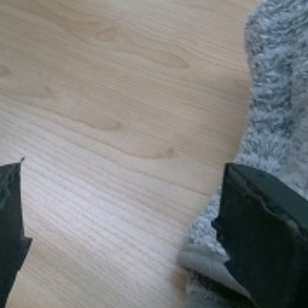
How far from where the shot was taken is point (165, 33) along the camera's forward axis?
249 mm

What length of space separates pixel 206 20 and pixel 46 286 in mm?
191

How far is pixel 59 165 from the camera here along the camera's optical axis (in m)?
0.198

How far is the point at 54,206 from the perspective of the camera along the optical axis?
0.608 ft

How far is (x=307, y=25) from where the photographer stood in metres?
0.162

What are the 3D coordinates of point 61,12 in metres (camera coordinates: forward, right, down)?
(0.259, -0.065, -0.098)

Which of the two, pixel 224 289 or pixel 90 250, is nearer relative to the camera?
pixel 224 289

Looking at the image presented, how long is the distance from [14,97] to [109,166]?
0.254ft

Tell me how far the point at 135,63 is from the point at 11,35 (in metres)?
0.090

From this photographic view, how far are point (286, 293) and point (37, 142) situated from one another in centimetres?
16.0

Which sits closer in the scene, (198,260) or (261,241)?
(261,241)

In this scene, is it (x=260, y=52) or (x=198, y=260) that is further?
(x=260, y=52)

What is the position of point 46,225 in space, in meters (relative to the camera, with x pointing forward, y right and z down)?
(0.180, -0.054, 0.036)

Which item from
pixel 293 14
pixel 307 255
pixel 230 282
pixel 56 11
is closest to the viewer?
pixel 307 255

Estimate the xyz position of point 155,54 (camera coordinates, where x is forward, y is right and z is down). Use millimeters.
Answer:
(239, -1, -61)

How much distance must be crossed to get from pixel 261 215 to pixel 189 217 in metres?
0.102

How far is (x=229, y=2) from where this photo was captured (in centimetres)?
26.3

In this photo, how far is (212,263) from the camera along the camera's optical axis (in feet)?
0.447

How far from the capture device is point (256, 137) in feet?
0.589

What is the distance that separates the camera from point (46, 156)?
200 mm

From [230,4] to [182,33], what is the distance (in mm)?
41

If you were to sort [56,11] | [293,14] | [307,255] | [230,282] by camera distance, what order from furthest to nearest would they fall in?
[56,11] → [293,14] → [230,282] → [307,255]

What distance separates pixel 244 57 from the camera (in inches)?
9.37
